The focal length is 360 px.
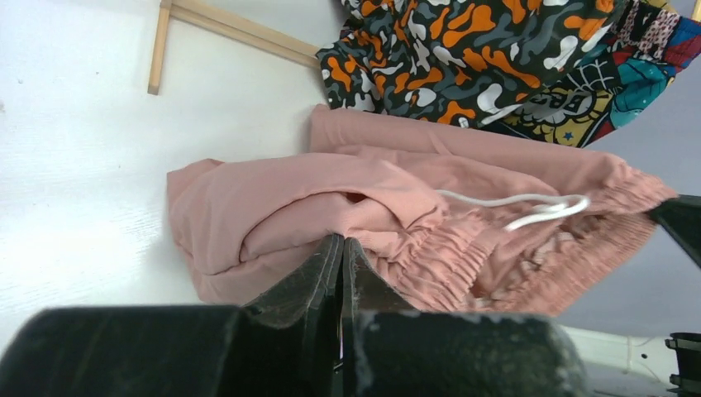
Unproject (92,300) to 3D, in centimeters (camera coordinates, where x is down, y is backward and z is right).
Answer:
(11.0, -39.8, -29.6)

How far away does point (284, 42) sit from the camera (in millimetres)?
593

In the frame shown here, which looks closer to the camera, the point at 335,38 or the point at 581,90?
the point at 581,90

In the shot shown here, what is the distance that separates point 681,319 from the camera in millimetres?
669

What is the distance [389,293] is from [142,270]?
0.44 metres

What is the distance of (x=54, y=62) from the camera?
427 mm

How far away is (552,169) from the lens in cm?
32.6

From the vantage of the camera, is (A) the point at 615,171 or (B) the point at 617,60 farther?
(B) the point at 617,60

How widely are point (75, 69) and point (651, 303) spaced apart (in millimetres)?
1035

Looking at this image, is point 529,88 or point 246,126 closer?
point 529,88

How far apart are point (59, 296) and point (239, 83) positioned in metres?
0.36

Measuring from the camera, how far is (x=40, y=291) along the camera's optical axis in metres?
0.38

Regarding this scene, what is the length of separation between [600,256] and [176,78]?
1.797 feet

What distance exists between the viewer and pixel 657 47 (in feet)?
1.24

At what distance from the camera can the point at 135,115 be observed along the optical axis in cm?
46.4

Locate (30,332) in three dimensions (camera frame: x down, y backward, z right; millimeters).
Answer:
(12, -33, -30)

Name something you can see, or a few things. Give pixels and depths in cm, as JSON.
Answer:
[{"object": "white drawstring", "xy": [551, 215], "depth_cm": 28.4}]

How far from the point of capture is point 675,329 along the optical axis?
2.223 feet
